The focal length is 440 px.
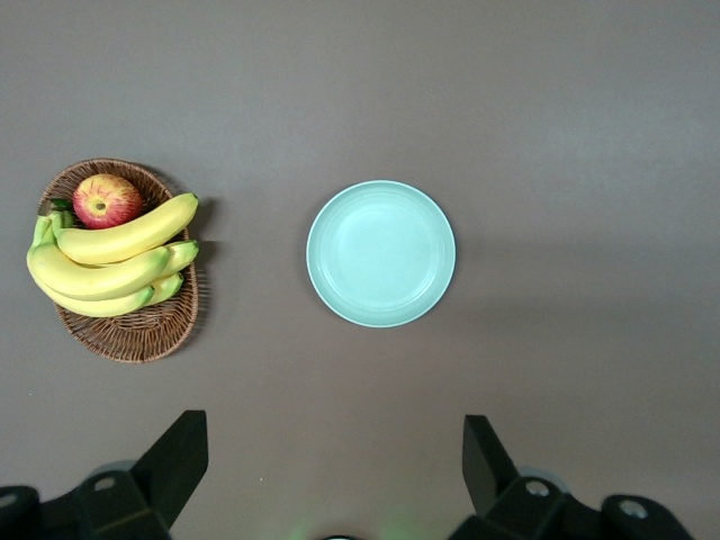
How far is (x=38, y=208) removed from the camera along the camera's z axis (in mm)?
561

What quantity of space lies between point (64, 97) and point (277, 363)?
46.0 cm

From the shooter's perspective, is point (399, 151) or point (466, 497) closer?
point (399, 151)

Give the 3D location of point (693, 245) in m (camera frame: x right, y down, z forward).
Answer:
(0.457, -0.040, 0.598)

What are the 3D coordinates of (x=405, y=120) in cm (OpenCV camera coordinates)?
(5.5, -20.3, 57.4)

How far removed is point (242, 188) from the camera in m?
0.59

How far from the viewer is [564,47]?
553 millimetres

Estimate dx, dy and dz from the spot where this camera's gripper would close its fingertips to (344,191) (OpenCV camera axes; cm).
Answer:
(-1.4, -17.0, 40.3)

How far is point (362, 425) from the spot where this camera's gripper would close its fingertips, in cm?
52.0

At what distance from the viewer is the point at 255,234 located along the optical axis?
60.6 cm

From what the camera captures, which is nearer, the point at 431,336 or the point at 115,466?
the point at 431,336

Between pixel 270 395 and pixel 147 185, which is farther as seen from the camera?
pixel 270 395

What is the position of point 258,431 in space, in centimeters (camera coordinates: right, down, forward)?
(-16.1, 23.9, 66.3)

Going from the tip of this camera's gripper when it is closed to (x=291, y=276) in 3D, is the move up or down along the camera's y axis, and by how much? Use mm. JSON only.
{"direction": "up", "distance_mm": 60}

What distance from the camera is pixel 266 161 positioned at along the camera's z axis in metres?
0.59

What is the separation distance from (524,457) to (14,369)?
2.566 ft

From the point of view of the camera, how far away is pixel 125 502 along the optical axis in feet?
0.32

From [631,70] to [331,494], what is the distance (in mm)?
737

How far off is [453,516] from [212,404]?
16.41 inches

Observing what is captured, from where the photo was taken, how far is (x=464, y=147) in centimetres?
57.9

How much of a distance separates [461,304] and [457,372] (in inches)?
4.09

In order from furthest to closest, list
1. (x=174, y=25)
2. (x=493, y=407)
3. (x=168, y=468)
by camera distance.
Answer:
1. (x=493, y=407)
2. (x=174, y=25)
3. (x=168, y=468)

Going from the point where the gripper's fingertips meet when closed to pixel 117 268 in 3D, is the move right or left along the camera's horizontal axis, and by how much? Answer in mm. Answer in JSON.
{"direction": "left", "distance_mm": 286}

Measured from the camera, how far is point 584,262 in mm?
605

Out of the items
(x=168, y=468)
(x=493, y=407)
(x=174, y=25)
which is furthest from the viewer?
(x=493, y=407)

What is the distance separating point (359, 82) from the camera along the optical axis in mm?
565

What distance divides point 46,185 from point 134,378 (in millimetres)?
299
